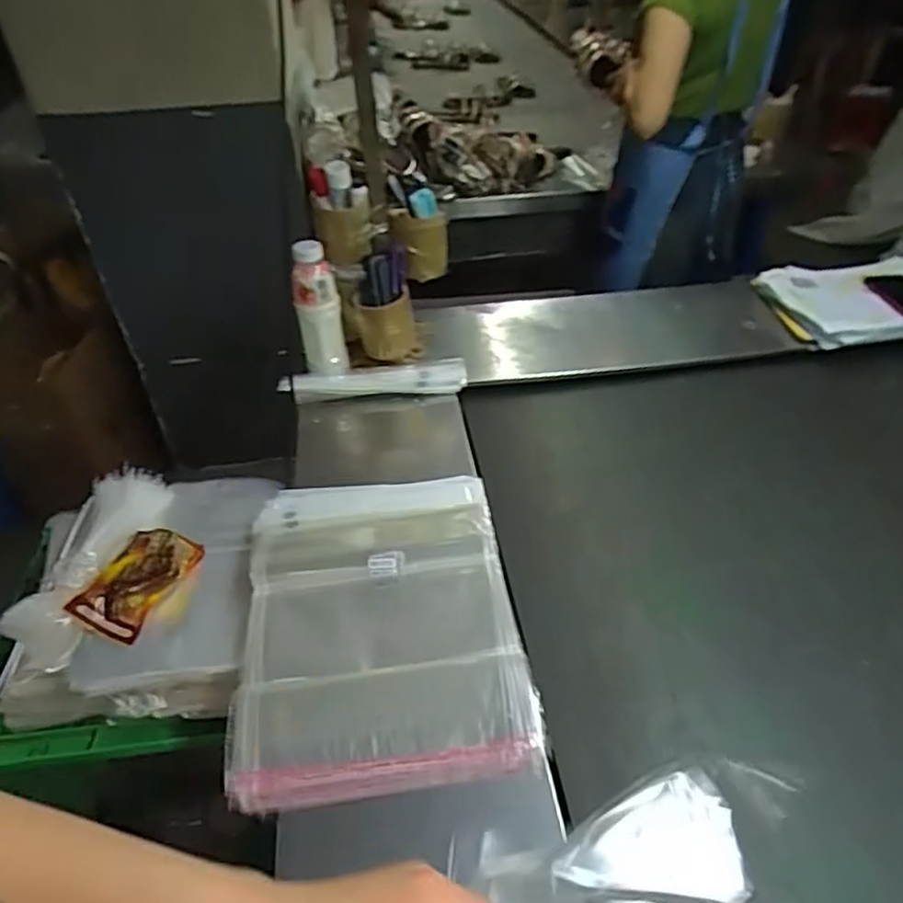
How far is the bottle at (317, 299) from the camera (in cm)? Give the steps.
Opposite edges: (307, 238), (330, 374)
Physical size: about 20.7 cm
Size in the image = sqrt((330 - 307)^2 + (374 - 238)^2) = 138 px
Focal length: about 660 px
Depth = focal length * physical size / size in the image = 660 * 20.7 / 138 = 99.0 cm
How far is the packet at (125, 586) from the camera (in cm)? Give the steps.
Opposite edges: (175, 531), (92, 631)
Physical size: about 15.1 cm
Size in the image = sqrt((175 - 92)^2 + (631 - 531)^2) = 130 px
Depth = focal length * physical size / size in the image = 660 * 15.1 / 130 = 76.7 cm
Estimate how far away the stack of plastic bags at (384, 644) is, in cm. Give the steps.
Opposite edges: (380, 484), (380, 796)
Physical size: about 33.4 cm
Size in the image = 796 - 484 = 312 px
Depth = focal length * physical size / size in the image = 660 * 33.4 / 312 = 70.7 cm
